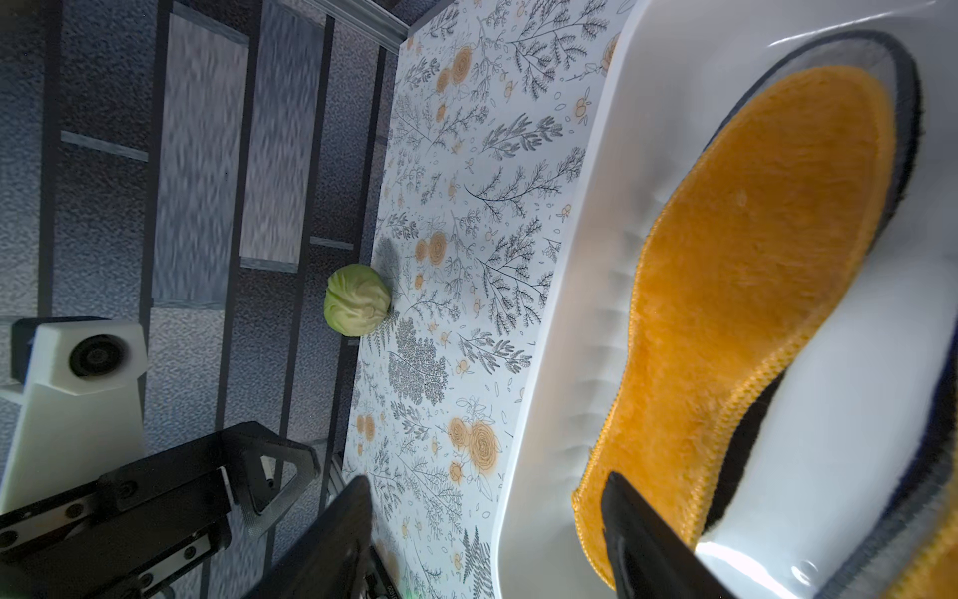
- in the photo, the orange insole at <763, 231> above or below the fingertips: Above.
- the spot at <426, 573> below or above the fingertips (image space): Below.
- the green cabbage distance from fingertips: 40.2 cm.
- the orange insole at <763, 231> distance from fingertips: 15.0 cm.
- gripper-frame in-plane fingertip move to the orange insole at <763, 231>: Right by 11.8 cm, up by 4.9 cm.
